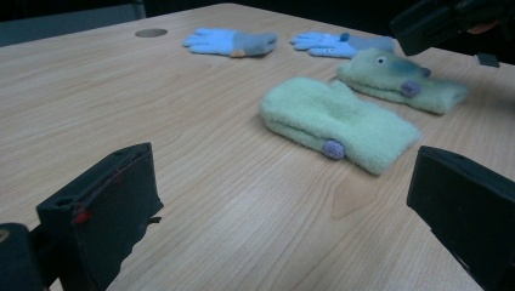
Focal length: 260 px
- the plain green mitten seen at (x=313, y=112) maximum length: 11 cm
- the blue glove seen at (x=233, y=44) vs the plain green mitten seen at (x=313, y=112) farther: the blue glove
